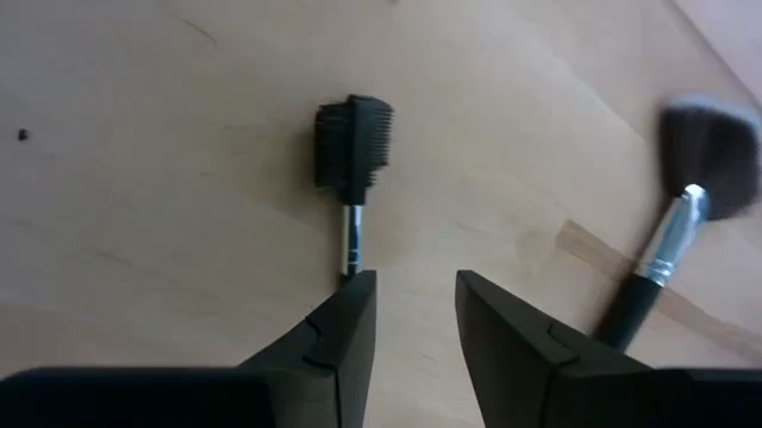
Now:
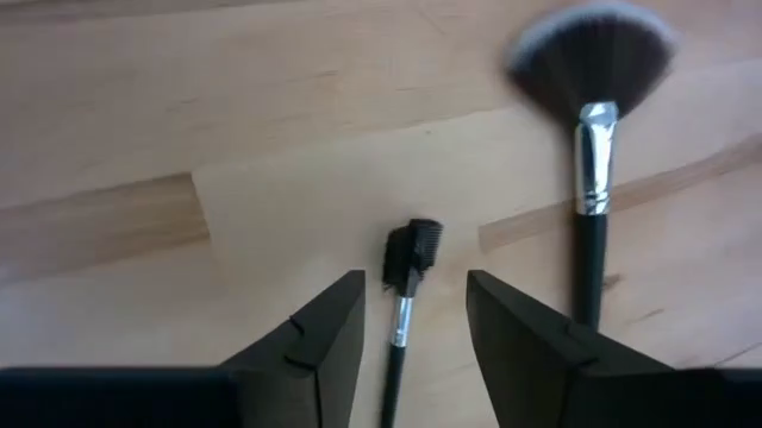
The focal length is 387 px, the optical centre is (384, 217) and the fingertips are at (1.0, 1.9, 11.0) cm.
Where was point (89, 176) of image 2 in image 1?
out of view
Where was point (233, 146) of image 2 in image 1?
out of view
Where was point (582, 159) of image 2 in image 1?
[666, 230]
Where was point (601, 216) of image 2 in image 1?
[655, 291]
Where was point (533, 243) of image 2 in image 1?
[590, 273]
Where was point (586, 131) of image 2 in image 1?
[686, 205]
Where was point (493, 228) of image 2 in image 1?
[575, 231]
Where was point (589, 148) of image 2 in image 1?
[681, 222]
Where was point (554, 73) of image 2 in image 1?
[685, 141]
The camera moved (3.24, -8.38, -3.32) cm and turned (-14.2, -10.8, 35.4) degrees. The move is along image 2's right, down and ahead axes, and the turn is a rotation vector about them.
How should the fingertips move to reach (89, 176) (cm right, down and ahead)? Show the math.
Same point in image 1: out of view, so can't triangulate
Depth by eye ≈ 10.9 cm
Right of the camera = (x - centre x) × depth / focal length = (89 - 384) × 10.9 / 387 = -8.3 cm
Down from the camera = (y - centre y) × depth / focal length = (176 - 217) × 10.9 / 387 = -1.2 cm
Offset = (right, down, depth) - fingertips = (-8.3, -1.2, 10.9) - (1.0, 1.9, 11.0) = (-9.3, -3.1, -0.1) cm
Is that point where the fingertips would close? no
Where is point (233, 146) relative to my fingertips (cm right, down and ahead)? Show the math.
Same point in image 1: out of view, so can't triangulate
Depth by eye ≈ 12.0 cm
Right of the camera = (x - centre x) × depth / focal length = (233 - 384) × 12.0 / 387 = -4.7 cm
Down from the camera = (y - centre y) × depth / focal length = (146 - 217) × 12.0 / 387 = -2.2 cm
Offset = (right, down, depth) - fingertips = (-4.7, -2.2, 12.0) - (1.0, 1.9, 11.0) = (-5.7, -4.1, 1.0) cm
Is that point where the fingertips would close? no
